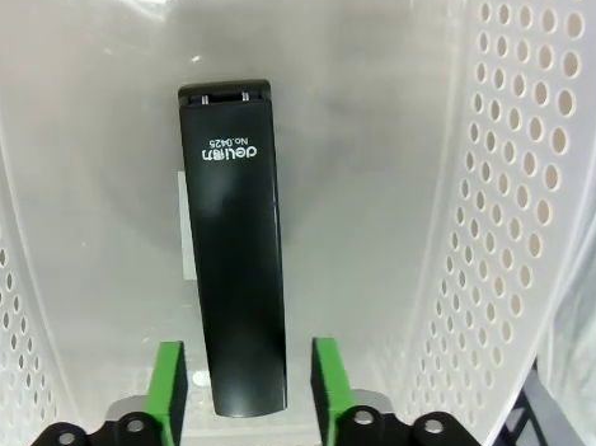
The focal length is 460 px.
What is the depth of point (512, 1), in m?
0.122
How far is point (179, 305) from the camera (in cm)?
20.4
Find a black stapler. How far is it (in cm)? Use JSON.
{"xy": [233, 242], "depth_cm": 14.1}
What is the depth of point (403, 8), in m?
0.151
